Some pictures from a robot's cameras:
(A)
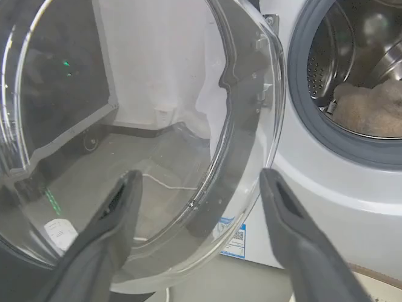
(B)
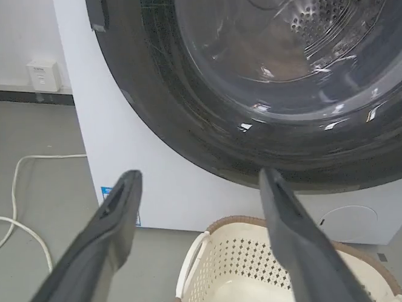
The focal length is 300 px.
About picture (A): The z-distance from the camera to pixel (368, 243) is 0.544m.
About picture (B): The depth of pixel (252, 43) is 0.424m.
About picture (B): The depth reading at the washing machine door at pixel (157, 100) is 0.413m.
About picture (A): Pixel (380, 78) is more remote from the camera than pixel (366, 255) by 0.186m.
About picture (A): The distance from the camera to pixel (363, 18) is 0.712m.
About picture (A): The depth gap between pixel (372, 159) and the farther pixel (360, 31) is 0.238m.
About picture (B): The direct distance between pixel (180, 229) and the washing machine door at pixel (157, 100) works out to 0.316m.
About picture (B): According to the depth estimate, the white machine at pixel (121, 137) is 0.489m from the camera.
